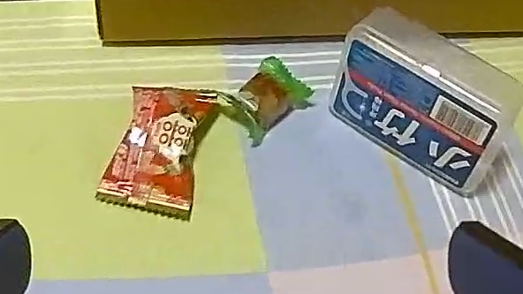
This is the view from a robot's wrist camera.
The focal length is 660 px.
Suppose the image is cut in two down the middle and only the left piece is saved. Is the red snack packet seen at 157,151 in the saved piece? yes
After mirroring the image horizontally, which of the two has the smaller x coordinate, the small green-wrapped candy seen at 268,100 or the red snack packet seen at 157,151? the small green-wrapped candy
